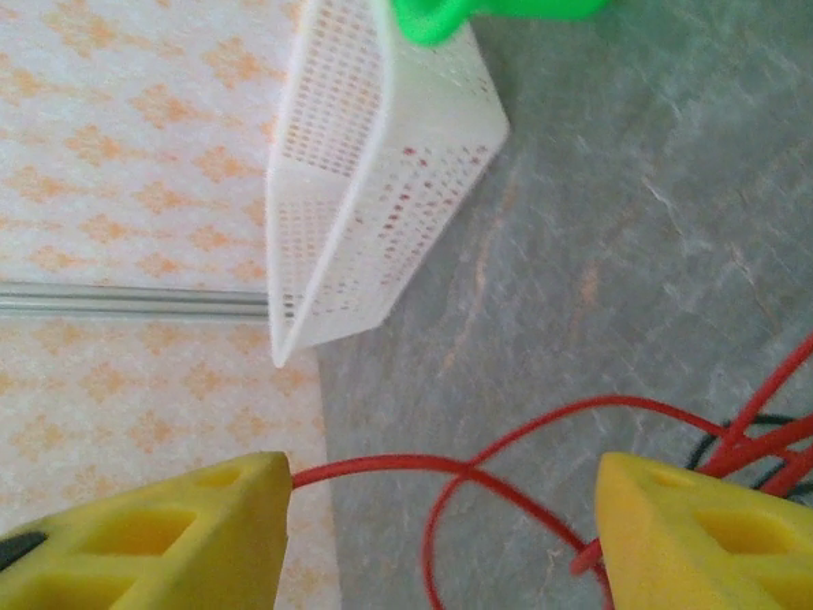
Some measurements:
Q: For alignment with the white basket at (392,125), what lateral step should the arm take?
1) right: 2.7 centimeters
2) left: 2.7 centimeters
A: 2)
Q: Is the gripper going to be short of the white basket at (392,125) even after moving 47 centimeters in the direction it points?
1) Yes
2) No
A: 2)
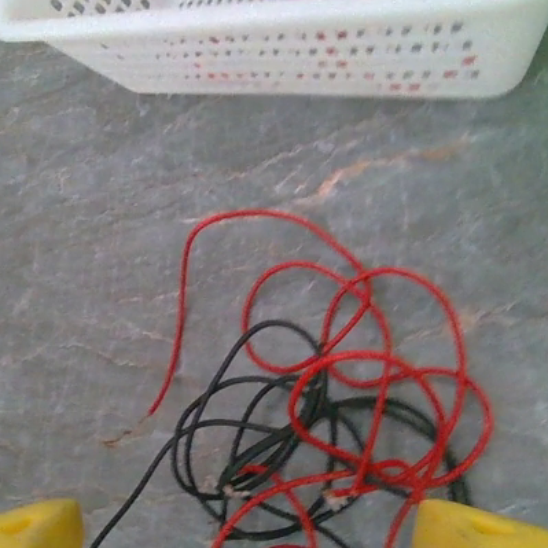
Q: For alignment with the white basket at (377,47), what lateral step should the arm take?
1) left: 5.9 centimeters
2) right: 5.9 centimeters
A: 2)
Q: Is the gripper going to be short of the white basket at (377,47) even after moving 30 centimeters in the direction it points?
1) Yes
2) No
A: 2)
